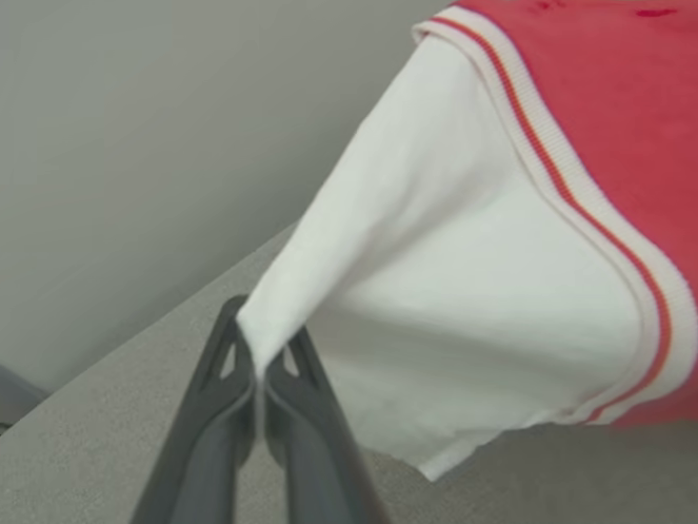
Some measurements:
* **farthest of the spot at pixel (41,298) and the spot at pixel (56,117):** the spot at pixel (41,298)
* **farthest of the spot at pixel (205,12) and the spot at pixel (673,432):** the spot at pixel (205,12)
* **measured depth of the spot at pixel (285,1):** 49 cm
* **spatial distance the spot at pixel (56,117) to the spot at pixel (41,298):** 22 cm
